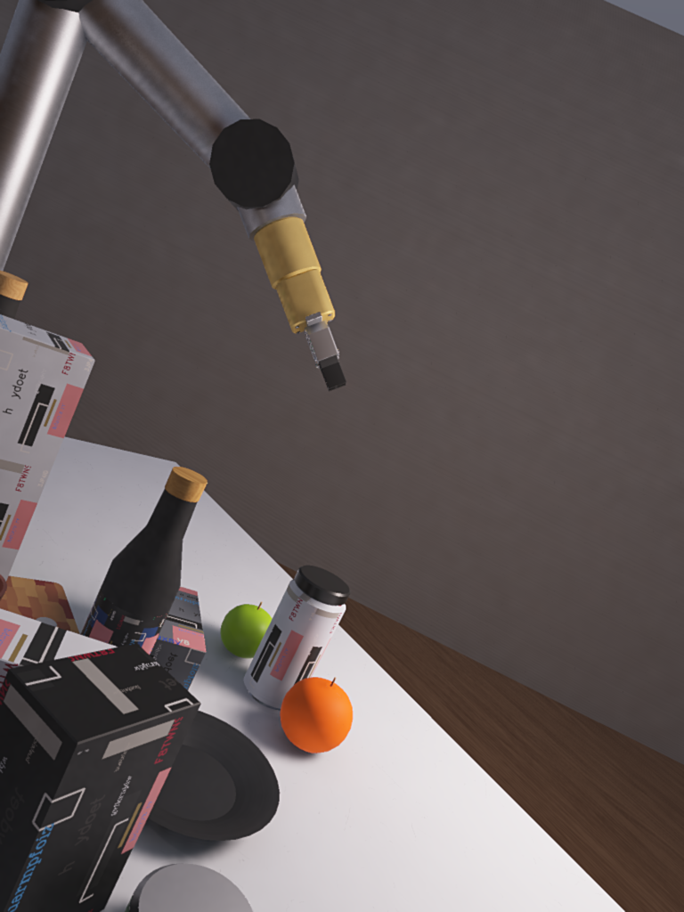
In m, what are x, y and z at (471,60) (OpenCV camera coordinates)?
(0.492, -1.504, 2.726)

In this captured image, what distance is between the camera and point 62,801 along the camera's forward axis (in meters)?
0.364

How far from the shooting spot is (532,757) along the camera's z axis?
2424 millimetres

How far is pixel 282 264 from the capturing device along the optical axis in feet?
2.686

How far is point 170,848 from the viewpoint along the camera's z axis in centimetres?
52.7

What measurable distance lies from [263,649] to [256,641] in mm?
50

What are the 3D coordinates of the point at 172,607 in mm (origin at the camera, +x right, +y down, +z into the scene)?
(-173, 155, 732)

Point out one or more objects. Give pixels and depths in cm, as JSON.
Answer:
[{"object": "box", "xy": [82, 772], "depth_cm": 36.6}]

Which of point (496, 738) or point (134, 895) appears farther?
point (496, 738)

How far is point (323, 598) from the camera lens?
0.734 m

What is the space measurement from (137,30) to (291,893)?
2.709 feet

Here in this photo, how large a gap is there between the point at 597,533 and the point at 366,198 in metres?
1.631

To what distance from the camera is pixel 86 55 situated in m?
2.893

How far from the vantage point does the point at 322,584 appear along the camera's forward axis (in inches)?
29.25

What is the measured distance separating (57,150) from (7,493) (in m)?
2.819

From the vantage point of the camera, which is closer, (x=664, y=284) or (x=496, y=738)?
(x=496, y=738)

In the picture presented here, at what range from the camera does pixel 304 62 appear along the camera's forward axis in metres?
2.798

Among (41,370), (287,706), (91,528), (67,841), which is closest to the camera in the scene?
(67,841)
